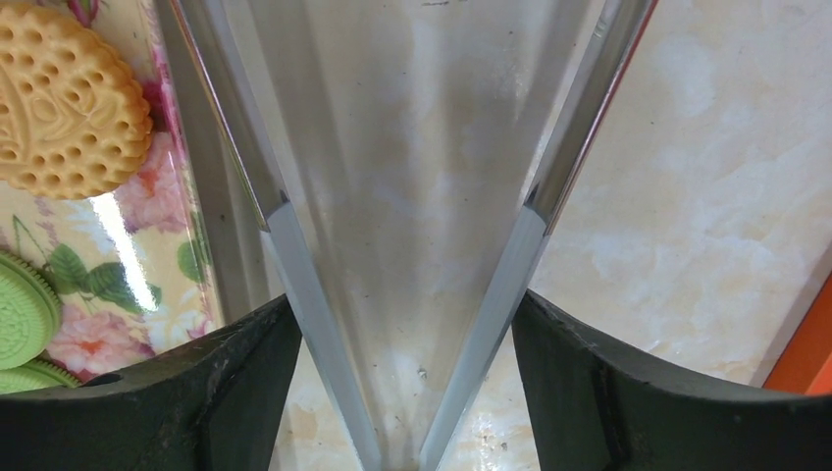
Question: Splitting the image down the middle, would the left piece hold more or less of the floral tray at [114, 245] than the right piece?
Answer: More.

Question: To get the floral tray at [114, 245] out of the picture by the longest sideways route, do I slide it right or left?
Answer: Right.

